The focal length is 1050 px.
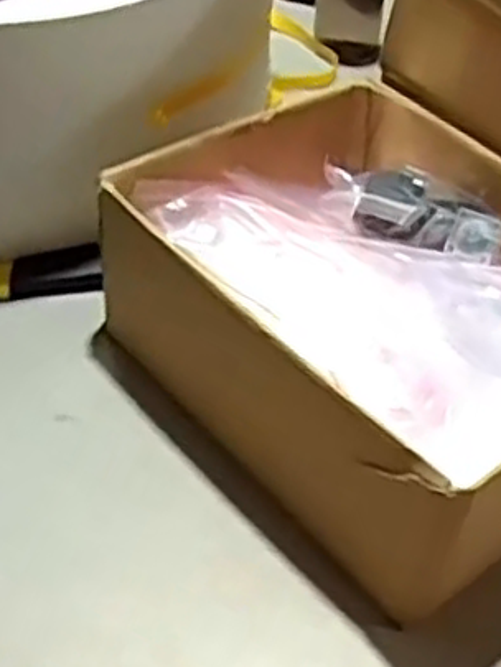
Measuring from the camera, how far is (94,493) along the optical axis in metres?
0.660

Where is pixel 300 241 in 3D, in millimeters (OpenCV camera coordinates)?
(32, -59, 672)

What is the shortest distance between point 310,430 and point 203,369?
3.69 inches

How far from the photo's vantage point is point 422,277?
0.663 m

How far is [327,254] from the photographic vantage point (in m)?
0.652

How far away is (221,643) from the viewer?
589 mm

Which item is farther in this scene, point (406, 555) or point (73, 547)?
point (73, 547)

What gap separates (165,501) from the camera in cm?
65.7

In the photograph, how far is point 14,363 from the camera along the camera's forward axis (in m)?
0.731

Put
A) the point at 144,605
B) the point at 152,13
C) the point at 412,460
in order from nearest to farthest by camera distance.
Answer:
the point at 412,460 < the point at 144,605 < the point at 152,13

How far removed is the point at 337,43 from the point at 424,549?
661mm

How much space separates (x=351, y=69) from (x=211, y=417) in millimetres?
492

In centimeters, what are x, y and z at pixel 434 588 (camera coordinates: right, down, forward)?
(9.8, 13.5, 56.0)

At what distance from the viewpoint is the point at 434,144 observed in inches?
29.81

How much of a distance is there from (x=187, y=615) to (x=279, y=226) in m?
0.249

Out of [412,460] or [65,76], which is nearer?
[412,460]

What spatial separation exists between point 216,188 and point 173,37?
0.381 feet

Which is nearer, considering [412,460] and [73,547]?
[412,460]

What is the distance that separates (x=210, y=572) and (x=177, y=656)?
0.054 meters

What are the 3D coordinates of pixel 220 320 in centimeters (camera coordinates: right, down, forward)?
(-1.7, -0.8, 61.2)

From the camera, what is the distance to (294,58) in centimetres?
108.0

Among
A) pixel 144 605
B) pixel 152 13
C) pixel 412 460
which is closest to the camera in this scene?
pixel 412 460

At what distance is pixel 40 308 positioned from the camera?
765 millimetres
